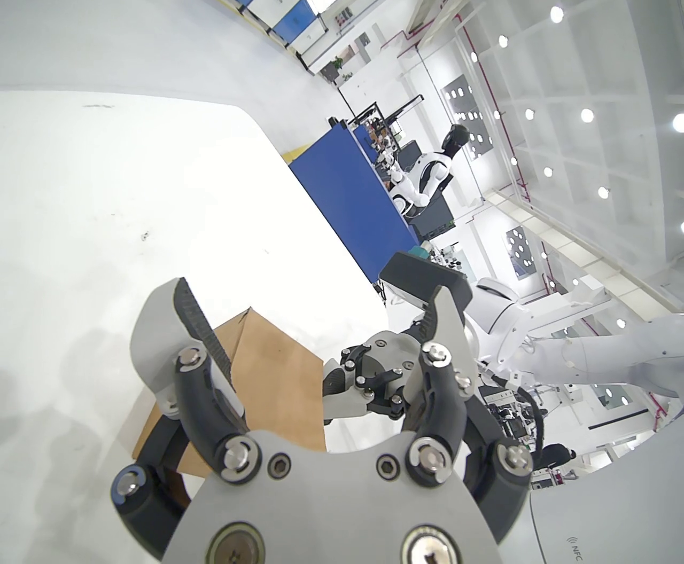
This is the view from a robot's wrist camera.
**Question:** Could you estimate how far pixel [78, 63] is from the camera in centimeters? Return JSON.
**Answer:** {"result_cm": 102.4}

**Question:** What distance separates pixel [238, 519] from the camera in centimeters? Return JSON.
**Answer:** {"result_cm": 5.1}

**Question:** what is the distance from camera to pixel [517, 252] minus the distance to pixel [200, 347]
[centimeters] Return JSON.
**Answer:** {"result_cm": 631.8}

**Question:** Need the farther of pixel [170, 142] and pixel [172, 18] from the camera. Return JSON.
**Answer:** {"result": "pixel [172, 18]"}

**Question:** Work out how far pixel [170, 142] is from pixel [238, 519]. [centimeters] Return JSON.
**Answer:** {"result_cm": 37.4}

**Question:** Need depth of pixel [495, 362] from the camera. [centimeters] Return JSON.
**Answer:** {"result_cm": 29.1}

